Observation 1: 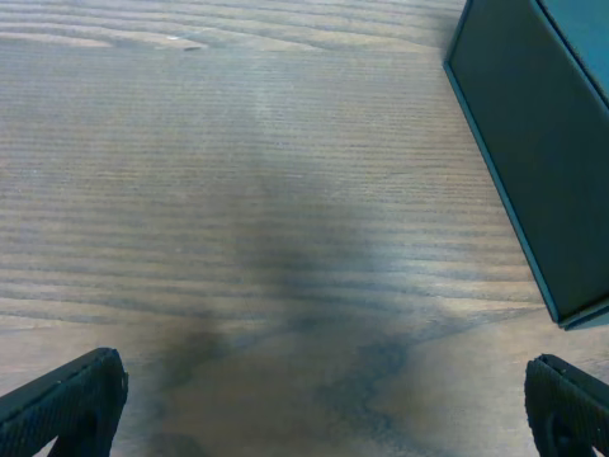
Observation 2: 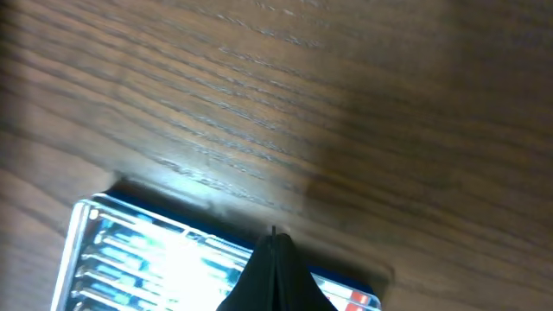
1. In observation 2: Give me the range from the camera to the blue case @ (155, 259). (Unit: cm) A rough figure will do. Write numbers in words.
Thirteen centimetres
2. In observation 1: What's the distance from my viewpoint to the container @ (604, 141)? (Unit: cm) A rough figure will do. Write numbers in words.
Fourteen centimetres
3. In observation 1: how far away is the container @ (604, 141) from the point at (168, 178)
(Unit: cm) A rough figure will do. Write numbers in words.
Twenty centimetres
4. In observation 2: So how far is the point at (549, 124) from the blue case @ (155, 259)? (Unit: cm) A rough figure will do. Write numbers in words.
Eighteen centimetres
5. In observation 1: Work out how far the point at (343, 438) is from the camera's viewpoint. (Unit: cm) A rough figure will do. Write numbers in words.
Sixteen centimetres
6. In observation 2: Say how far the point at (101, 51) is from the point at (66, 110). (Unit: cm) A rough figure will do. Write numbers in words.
Three centimetres
